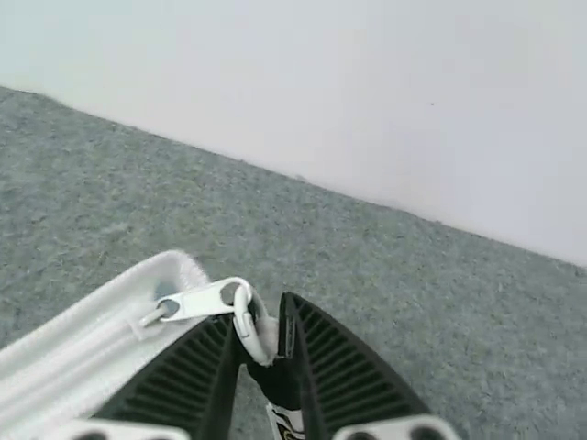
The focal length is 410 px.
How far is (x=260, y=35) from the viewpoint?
0.351m

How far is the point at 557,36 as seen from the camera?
0.301 m

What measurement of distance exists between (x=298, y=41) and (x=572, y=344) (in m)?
0.367

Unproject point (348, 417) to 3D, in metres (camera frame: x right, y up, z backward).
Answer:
(0.009, -0.039, -0.081)

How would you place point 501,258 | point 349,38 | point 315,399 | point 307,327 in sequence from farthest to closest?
point 501,258 → point 349,38 → point 307,327 → point 315,399

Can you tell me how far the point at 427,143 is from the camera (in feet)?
1.286

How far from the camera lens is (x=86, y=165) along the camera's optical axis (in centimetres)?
39.6

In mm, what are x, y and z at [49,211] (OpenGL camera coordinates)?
(-214, 8, -353)

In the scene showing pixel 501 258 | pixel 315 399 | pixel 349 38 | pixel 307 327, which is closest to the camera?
pixel 315 399

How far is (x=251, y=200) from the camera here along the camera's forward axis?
413 mm

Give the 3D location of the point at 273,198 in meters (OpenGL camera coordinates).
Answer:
(-0.029, 0.023, -0.422)

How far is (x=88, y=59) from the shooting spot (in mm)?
398

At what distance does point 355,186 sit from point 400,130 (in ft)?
0.264

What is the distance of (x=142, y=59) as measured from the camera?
0.389 metres

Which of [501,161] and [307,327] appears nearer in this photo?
[307,327]

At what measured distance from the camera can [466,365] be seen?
341 mm

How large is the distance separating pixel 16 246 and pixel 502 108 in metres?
0.410

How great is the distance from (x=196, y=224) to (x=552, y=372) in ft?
1.105

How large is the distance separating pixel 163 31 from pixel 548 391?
448 mm

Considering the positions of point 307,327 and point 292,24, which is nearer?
point 307,327

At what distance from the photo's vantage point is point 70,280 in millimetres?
315

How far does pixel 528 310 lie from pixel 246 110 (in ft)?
1.095
